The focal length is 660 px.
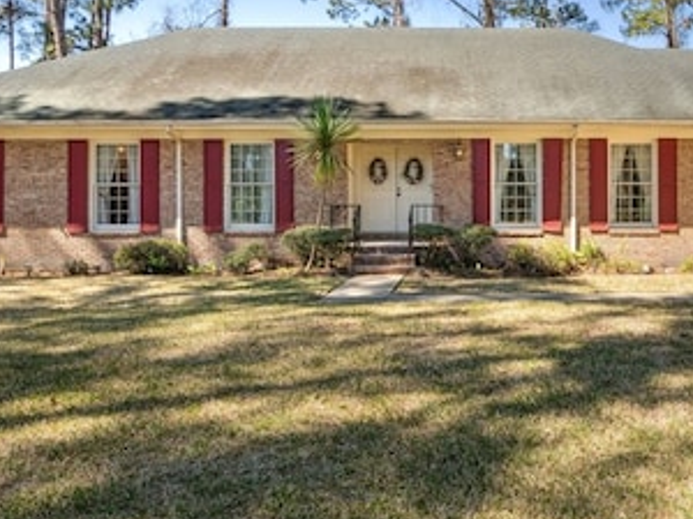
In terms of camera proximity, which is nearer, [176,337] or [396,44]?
[176,337]

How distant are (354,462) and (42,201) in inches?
473

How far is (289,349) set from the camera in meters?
6.67

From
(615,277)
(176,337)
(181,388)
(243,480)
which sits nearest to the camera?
(243,480)

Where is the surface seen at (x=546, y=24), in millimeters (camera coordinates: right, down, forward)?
(7481, -8857, 23274)

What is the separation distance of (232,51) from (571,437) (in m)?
14.2

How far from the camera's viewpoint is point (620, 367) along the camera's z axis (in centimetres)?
542

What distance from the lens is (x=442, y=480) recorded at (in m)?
3.74

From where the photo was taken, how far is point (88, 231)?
46.4 feet

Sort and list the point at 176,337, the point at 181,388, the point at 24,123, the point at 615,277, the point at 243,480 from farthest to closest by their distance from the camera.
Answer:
the point at 24,123 → the point at 615,277 → the point at 176,337 → the point at 181,388 → the point at 243,480

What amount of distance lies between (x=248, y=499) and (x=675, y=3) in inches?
1020

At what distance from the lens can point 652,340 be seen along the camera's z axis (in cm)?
623

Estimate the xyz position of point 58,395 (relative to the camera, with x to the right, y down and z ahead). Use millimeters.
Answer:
(-2099, 996, 5732)

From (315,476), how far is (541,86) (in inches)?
449

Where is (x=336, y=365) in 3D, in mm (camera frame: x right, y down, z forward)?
(-40, 909, 6070)

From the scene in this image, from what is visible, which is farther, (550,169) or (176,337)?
(550,169)

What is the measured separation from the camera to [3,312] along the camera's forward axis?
9.50m

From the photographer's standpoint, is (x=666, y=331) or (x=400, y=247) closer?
(x=666, y=331)

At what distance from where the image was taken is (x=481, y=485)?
364cm

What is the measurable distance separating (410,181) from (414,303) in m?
5.25

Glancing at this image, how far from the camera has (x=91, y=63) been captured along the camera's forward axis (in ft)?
53.5

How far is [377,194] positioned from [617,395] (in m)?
9.60

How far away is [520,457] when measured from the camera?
12.9ft
